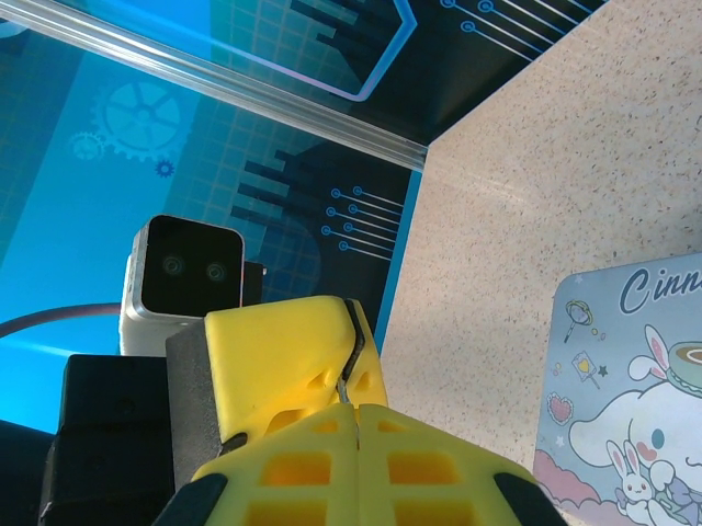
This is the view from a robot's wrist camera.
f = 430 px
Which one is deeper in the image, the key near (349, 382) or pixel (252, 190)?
Pixel (252, 190)

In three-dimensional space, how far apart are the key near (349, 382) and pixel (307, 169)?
72.2 cm

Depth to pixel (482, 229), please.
52.1 cm

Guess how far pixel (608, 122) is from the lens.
37.0 cm

